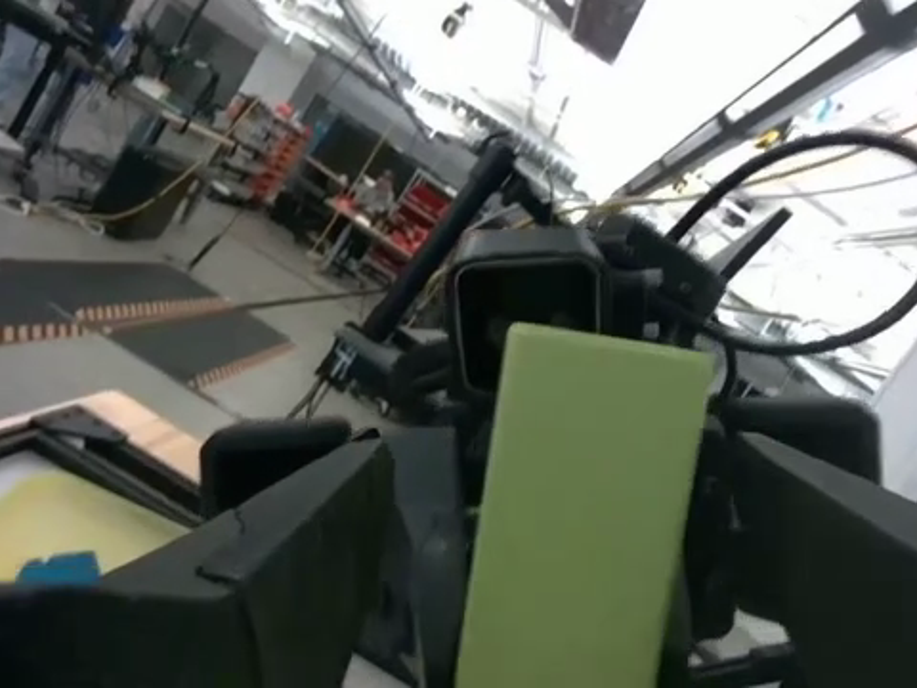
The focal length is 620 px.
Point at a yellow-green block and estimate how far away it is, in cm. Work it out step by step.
Location: (604, 398)
Edges: (485, 504), (681, 535)
Apparent size = √((681 - 485)² + (535 - 504)²) = 198 px
Real size ≈ 2.8 cm
Distance from the camera = focal length × real size / apparent size = 620 × 2.8 / 198 = 8.8 cm
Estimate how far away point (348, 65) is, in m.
4.762
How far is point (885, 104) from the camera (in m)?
3.172
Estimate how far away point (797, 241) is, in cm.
407.3
